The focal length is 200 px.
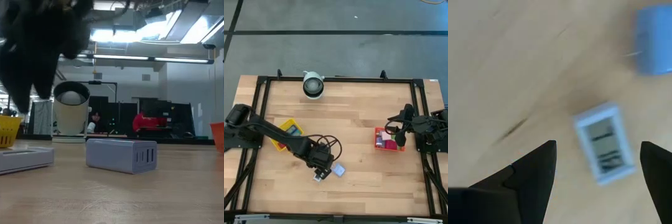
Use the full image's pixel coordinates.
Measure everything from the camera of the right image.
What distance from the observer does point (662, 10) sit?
0.414 feet

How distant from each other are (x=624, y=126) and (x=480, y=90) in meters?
0.117

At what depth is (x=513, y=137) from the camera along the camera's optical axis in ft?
0.522

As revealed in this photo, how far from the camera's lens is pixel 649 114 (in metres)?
0.170

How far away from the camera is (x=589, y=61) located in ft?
0.496

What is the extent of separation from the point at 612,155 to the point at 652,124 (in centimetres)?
4.9

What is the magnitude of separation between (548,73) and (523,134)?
5.1cm

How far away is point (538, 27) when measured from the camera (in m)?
0.140

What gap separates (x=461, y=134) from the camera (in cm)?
15.3

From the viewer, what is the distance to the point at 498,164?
16.3cm

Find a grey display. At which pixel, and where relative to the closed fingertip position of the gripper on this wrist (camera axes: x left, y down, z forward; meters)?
(604, 143), offset (-0.015, 0.005, 0.048)

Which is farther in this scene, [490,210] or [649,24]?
[649,24]

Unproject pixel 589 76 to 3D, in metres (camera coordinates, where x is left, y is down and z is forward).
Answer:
(-0.023, -0.028, 0.154)

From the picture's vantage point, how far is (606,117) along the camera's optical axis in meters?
0.156

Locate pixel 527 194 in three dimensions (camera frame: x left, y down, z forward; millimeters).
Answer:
(11, 28, 68)

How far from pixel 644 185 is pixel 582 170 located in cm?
6.9

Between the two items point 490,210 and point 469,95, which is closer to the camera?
point 490,210

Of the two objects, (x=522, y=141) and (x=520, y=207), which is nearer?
(x=520, y=207)
